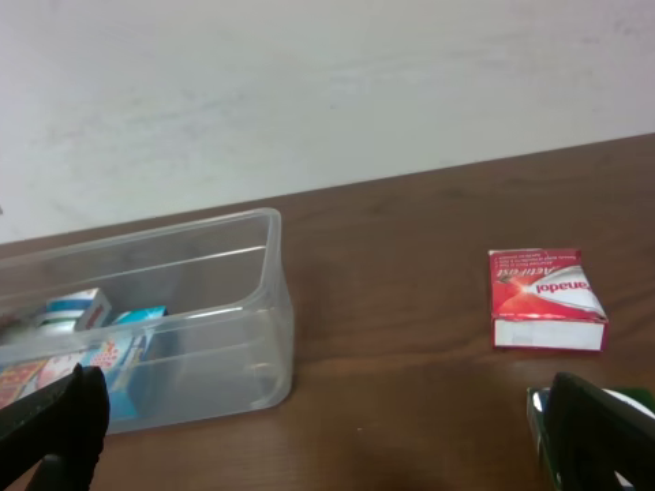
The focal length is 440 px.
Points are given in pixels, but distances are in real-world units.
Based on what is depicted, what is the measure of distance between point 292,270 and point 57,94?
0.395 metres

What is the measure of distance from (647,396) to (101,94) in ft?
2.067

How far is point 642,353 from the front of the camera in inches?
11.49

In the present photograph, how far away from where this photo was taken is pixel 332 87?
1.826 feet

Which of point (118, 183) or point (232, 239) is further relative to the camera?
point (118, 183)

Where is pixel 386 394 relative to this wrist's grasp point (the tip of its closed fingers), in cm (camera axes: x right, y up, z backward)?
(4.1, -6.8, -21.0)

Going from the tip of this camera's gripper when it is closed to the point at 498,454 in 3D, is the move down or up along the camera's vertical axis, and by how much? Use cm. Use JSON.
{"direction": "down", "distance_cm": 8.5}

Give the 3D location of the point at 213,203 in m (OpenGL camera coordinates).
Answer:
(-0.165, 0.060, -0.639)

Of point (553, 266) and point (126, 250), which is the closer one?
point (553, 266)

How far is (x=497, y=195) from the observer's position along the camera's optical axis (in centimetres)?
51.3

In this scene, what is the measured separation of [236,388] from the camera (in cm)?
29.9

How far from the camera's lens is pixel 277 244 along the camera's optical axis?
1.018 ft

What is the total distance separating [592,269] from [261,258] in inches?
10.99

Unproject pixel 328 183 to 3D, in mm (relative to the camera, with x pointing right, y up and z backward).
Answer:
(1, 87, -622)

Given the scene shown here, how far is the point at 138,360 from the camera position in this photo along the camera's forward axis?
27.4 cm

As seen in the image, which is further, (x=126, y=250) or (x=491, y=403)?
(x=126, y=250)

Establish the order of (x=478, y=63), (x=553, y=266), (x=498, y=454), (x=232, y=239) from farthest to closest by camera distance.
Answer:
(x=478, y=63) > (x=232, y=239) > (x=553, y=266) > (x=498, y=454)

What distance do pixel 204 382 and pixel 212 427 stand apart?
0.135 ft

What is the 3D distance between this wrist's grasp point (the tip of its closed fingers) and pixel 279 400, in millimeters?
234

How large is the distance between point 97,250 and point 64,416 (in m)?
0.324

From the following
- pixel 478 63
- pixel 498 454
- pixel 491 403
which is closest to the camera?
pixel 498 454

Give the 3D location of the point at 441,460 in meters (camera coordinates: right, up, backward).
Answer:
(0.066, -0.125, -0.256)

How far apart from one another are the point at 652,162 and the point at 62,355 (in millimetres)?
610

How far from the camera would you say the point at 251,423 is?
1.011 feet

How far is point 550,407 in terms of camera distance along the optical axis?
9.6 centimetres

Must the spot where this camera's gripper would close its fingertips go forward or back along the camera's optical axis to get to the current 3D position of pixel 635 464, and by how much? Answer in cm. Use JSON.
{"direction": "back", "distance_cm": 2.5}

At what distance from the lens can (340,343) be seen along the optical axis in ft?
1.174
